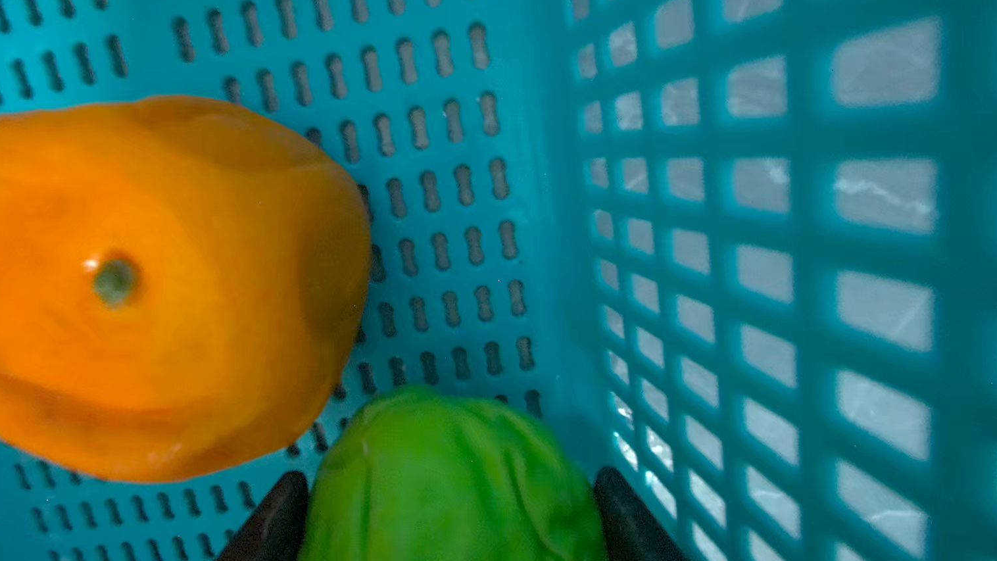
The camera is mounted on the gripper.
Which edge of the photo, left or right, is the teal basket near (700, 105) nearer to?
right
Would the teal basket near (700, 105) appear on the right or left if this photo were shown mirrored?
left
